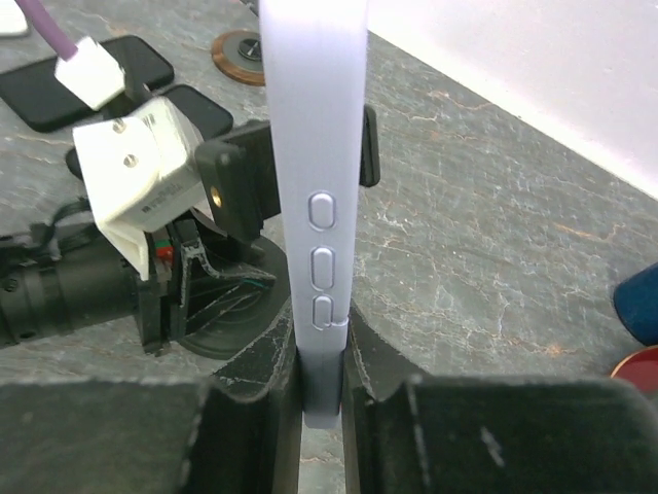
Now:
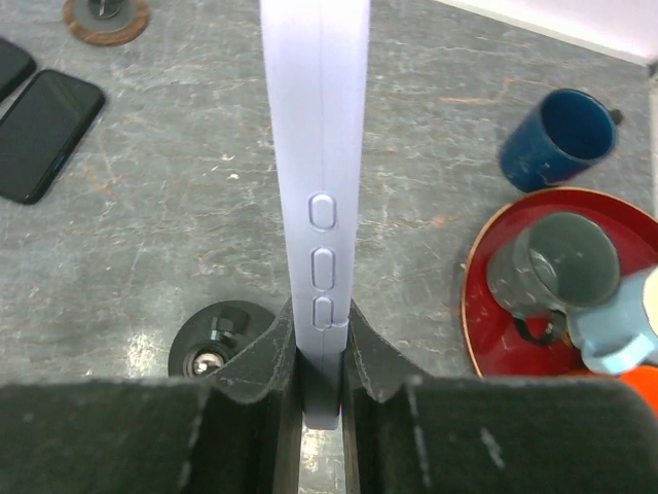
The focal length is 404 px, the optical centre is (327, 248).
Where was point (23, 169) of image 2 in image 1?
hidden
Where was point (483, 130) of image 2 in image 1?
[596, 266]
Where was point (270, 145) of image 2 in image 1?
[389, 221]
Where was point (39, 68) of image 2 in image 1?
[175, 82]
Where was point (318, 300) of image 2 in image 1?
moved
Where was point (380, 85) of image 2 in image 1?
[499, 195]
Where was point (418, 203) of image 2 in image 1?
[534, 324]
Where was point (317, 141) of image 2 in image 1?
moved
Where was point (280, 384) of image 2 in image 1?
on the gripper
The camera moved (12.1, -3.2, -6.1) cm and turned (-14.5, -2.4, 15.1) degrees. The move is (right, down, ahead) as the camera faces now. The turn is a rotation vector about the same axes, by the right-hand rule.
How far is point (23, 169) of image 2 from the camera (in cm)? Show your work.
Match in image 1: hidden, so can't triangulate
Depth: about 39.7 cm
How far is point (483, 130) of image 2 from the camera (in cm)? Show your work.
Match in image 1: (596, 266)
Lens distortion: small
With the camera's turn undone = (596, 266) rotated by (14.5, 2.4, -15.1) degrees = (615, 83)
Disparity in x = 615 - 483 = 132 px
Pixels from centre = 615 - 327 = 288 px
Depth = (focal length * move right - pixels from centre * move ahead) / disparity = (404 * 12.1 - 288 * (-6.1)) / 132 = (4888.4 - (-1756.8)) / 132 = 6645.2 / 132 = 50.3 cm
